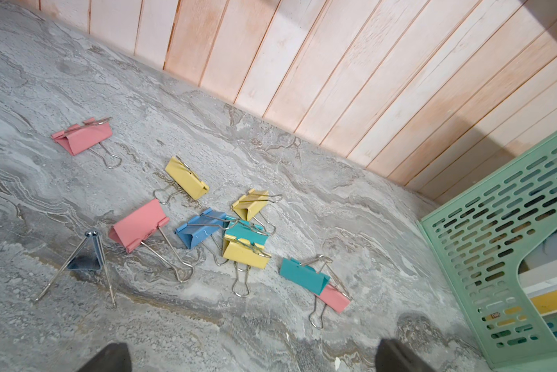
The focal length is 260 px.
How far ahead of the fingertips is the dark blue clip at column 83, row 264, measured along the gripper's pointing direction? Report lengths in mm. Approximately 96 millimetres.
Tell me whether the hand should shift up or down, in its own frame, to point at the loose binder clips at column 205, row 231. Down.
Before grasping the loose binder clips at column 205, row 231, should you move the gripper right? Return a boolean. False
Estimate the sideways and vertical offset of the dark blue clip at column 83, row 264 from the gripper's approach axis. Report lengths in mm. Left: 129 millimetres, down: 43 millimetres.
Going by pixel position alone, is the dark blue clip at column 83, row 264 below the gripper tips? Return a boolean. False.
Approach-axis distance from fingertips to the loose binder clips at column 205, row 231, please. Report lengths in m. Approximately 0.164 metres.
